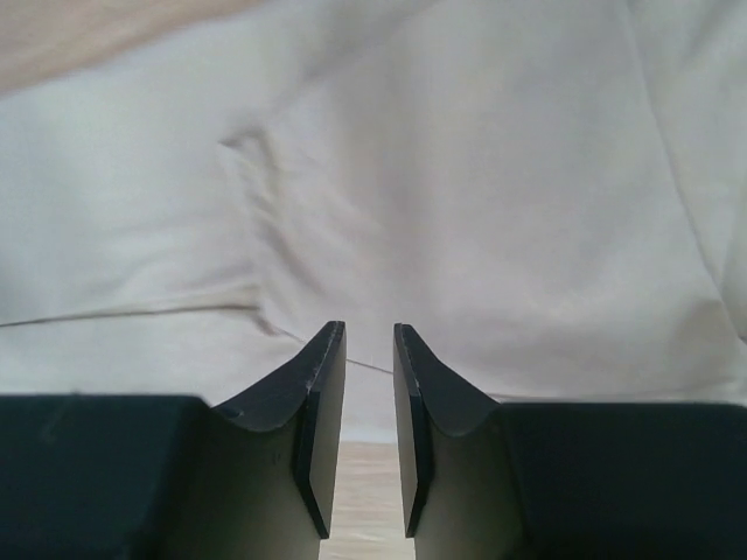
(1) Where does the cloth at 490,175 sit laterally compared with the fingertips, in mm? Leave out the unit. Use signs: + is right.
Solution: 54
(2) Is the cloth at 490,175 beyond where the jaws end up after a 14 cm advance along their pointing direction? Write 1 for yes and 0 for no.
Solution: 0
